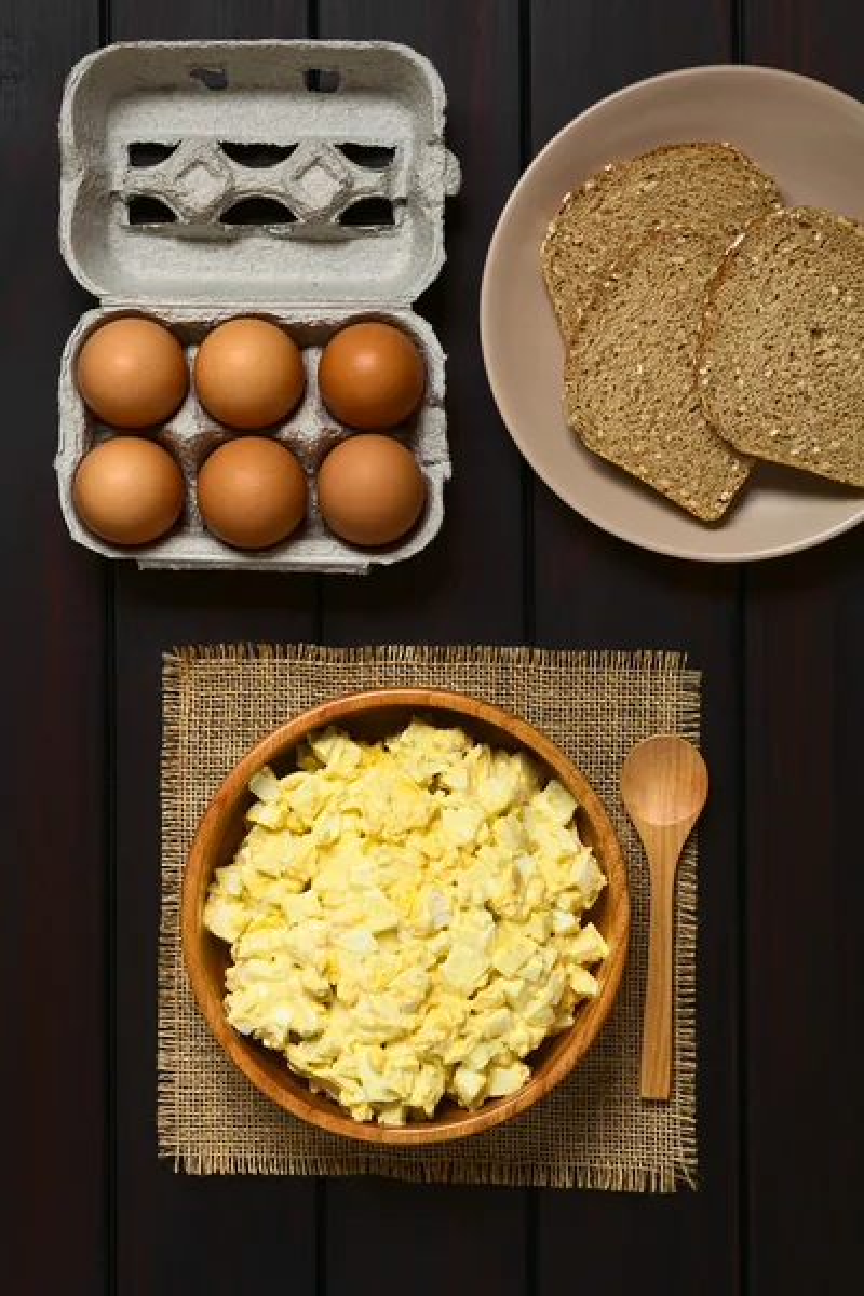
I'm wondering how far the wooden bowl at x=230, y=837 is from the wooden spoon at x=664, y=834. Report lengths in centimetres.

Close to 17.8 cm.

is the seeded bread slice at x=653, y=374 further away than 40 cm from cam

Yes.

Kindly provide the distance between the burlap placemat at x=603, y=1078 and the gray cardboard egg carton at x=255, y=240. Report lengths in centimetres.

Estimated: 37.4 cm.

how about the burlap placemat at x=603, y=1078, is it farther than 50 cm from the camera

Yes.

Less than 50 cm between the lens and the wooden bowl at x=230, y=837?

No.

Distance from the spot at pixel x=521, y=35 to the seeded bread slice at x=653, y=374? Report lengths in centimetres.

15.3 cm or so.

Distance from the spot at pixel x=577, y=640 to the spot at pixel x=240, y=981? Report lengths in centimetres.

Approximately 20.1 cm.

